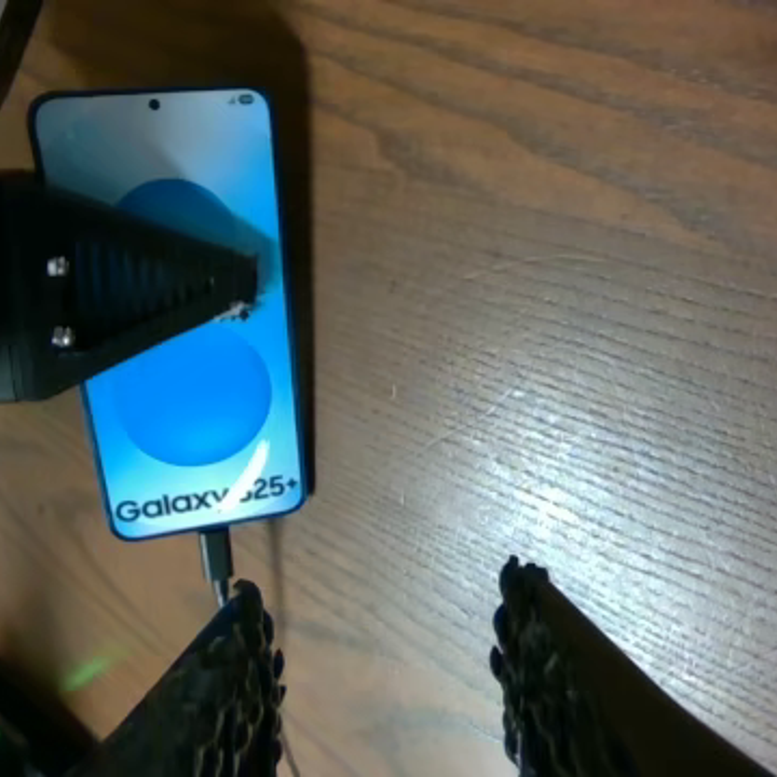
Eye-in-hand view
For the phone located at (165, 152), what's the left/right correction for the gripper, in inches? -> 2.6 in left
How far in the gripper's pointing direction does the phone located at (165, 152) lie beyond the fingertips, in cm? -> 16.4 cm
